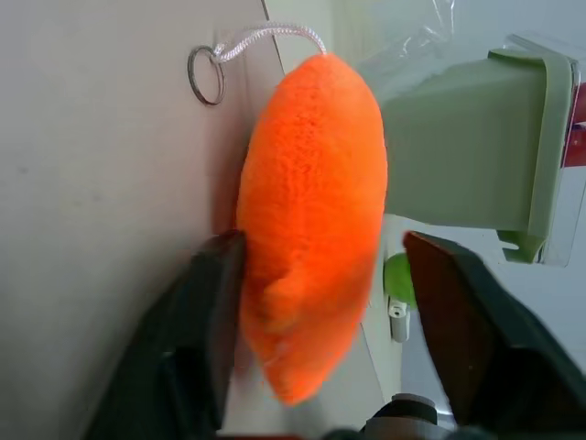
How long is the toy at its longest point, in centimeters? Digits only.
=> 10.2
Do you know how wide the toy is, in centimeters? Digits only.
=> 4.2
